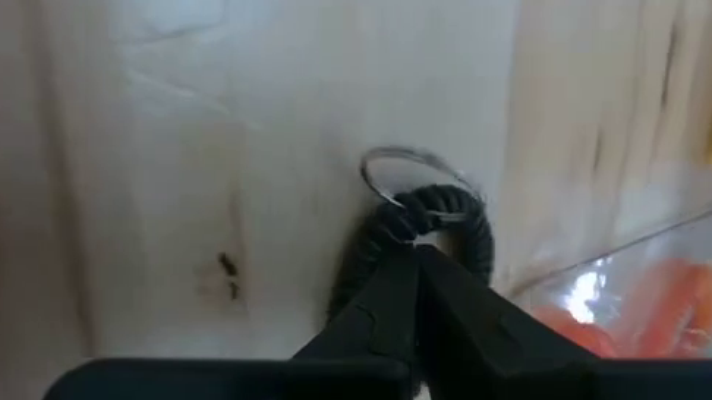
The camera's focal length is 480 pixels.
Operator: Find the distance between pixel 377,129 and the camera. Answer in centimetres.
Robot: It's roughly 9.1 cm from the lens.
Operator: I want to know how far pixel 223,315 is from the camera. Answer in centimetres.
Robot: Estimated at 8.6 cm.
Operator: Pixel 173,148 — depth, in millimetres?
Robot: Around 72 mm.
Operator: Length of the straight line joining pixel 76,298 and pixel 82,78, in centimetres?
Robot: Best guess: 3.2 cm.
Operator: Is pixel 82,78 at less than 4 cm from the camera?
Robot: Nope
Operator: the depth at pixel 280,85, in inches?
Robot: It's about 3.1 in away.
